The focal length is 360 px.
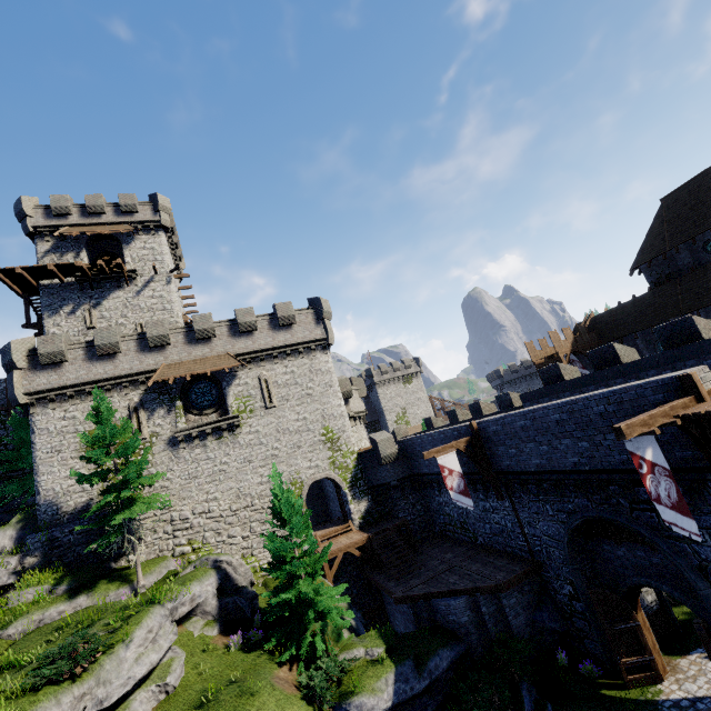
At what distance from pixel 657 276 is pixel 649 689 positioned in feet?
111

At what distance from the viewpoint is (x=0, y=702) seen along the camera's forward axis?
35.1 ft

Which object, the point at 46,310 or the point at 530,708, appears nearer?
the point at 530,708

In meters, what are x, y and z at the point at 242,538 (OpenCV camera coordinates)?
(-7.16, 11.61, 22.58)

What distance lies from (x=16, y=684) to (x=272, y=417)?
16.6 metres

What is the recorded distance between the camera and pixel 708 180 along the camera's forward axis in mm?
31109

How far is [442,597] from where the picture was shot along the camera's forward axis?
16984 millimetres

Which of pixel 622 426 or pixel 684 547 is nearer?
pixel 622 426

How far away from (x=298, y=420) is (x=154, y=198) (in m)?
25.5

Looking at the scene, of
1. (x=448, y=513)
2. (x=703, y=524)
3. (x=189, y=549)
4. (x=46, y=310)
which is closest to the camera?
(x=703, y=524)

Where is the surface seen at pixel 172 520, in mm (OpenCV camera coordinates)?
(-11157, 10072, 21703)

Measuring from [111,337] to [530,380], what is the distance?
67.0 m

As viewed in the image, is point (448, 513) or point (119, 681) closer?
point (119, 681)

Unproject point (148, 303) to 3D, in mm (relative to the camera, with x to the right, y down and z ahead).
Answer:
(-18095, -4511, 31047)

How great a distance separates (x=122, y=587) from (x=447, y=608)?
52.5ft

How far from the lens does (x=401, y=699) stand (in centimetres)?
1316

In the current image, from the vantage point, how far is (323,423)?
88.2ft

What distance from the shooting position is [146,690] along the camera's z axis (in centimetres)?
1266

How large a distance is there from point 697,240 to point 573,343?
12707mm

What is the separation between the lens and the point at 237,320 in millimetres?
26453

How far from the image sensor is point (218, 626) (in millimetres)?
16219

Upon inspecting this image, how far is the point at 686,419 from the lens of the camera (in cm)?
908

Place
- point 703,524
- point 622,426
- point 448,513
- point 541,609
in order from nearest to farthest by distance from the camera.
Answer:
point 622,426 < point 703,524 < point 541,609 < point 448,513
